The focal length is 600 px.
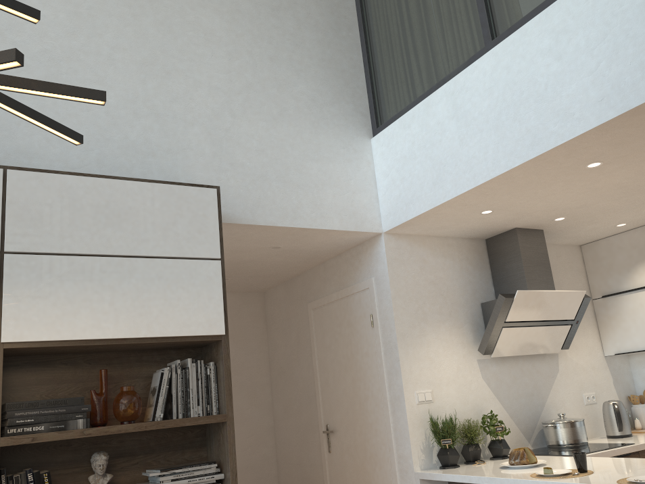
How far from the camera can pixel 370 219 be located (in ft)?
13.4

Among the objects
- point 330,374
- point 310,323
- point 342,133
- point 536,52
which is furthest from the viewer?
point 310,323

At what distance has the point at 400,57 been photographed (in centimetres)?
410

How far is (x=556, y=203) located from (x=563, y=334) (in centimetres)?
117

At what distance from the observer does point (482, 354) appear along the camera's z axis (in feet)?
13.6

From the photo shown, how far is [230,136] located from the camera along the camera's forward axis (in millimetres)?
3721

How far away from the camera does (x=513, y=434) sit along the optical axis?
419cm

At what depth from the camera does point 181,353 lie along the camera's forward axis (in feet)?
10.5

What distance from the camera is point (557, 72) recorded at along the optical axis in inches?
115

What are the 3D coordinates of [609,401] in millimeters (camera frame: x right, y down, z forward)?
(2172, 1205, 4518)

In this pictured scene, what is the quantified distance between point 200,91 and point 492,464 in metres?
2.92

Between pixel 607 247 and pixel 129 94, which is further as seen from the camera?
pixel 607 247

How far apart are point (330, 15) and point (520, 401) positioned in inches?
124

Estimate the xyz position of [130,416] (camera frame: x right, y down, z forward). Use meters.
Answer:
(-0.88, 0.80, 2.75)

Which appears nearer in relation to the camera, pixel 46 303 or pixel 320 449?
pixel 46 303

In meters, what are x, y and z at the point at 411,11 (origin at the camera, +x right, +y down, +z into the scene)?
(0.60, -1.54, 4.03)

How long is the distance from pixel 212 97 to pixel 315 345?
2154 mm

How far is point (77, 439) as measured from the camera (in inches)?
112

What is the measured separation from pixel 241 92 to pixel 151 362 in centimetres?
179

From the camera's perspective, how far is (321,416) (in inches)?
185

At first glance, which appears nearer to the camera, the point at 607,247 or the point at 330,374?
the point at 330,374

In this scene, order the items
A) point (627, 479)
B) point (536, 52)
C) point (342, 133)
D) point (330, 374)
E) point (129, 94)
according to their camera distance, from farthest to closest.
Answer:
point (330, 374), point (342, 133), point (129, 94), point (536, 52), point (627, 479)

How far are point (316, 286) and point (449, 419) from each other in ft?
5.25
